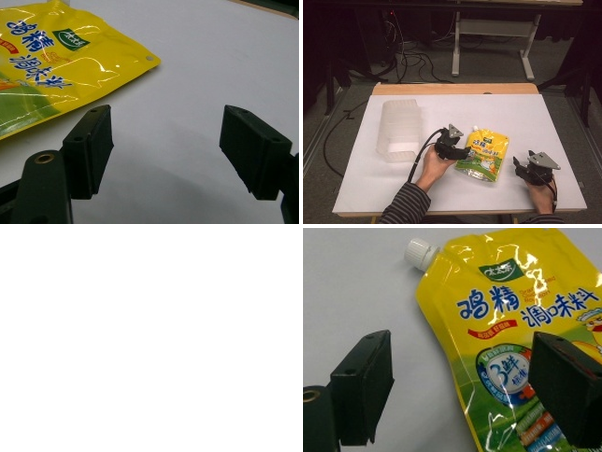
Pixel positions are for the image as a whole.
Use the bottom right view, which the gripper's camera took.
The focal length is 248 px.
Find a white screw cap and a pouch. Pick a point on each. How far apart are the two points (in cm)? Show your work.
White screw cap: pixel (421, 253), depth ~ 18.0 cm
Pouch: pixel (537, 305), depth ~ 17.9 cm
Difference in the image plane ~ 9.3 cm
Depth difference = 18.0 - 17.9 = 0.1 cm
Distance = sqrt(difference in the image plane**2 + depth difference**2) = sqrt(9.3**2 + 0.1**2) = 9.3 cm
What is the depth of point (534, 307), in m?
0.179
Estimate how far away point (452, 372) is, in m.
0.142
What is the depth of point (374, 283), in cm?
19.1
